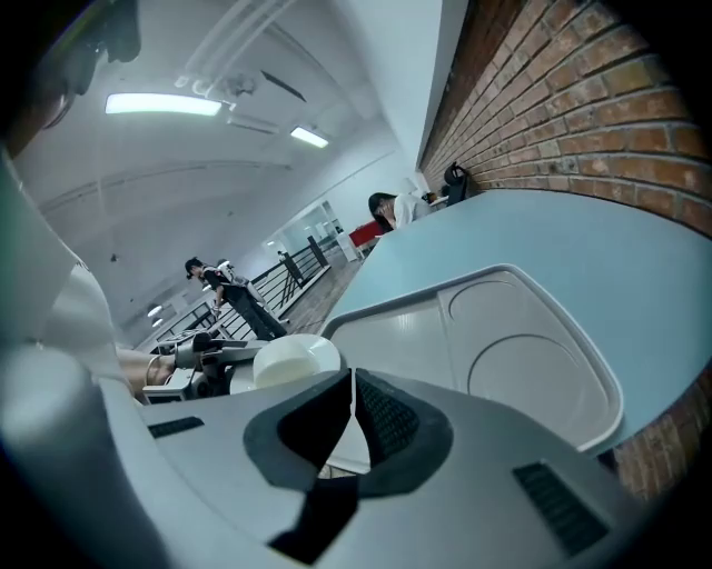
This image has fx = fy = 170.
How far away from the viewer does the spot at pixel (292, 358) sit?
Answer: Close to 7.7 inches.
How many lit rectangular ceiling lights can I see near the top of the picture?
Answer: Two
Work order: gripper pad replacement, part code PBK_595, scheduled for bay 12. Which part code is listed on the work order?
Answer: PBK_595
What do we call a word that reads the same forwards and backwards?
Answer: A word that reads the same in both directions is called a palindrome.
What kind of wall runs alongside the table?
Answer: It is a wall of reddish-brown bricks with pale mortar lines.
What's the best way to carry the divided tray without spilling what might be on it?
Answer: Hold it by opposite edges with both sides supported, and keep it level as you move.
